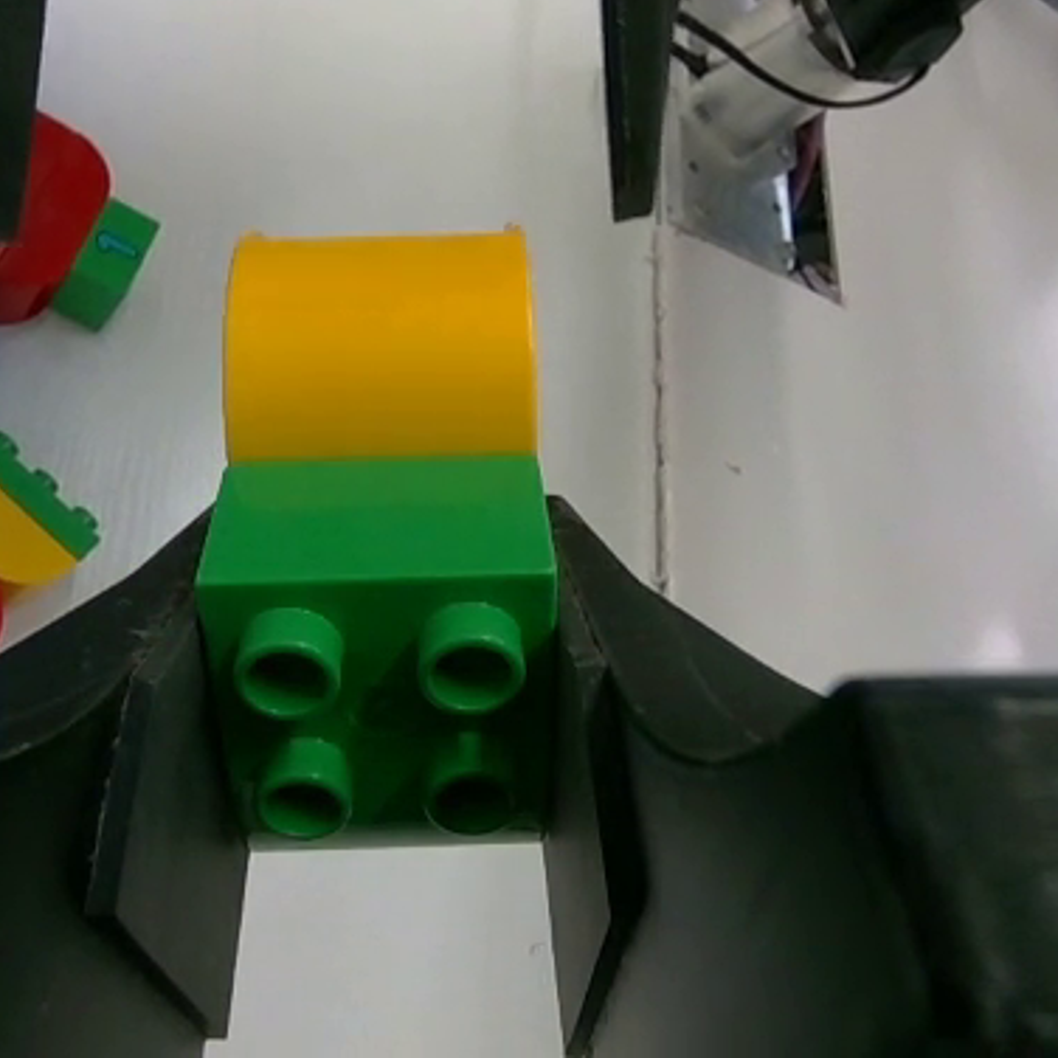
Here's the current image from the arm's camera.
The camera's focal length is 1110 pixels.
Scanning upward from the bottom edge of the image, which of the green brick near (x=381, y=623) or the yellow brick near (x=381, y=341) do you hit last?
The yellow brick.
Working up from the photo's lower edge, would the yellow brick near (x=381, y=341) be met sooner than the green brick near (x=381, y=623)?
No.
